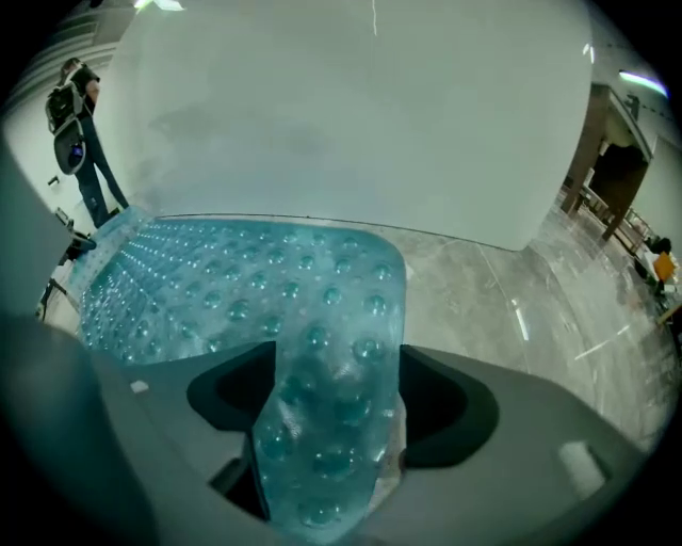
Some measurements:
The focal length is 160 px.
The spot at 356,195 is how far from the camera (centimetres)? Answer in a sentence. That's 20.8cm.
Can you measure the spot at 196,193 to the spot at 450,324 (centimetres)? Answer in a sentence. My estimate is 49.2cm.
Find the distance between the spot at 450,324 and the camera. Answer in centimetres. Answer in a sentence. It's about 14.1cm away.
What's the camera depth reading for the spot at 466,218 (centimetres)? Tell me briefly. Maybe 18.7cm.
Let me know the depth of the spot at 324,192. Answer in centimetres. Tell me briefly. Approximately 21.5cm.
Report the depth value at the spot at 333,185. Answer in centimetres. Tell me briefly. About 20.5cm from the camera.
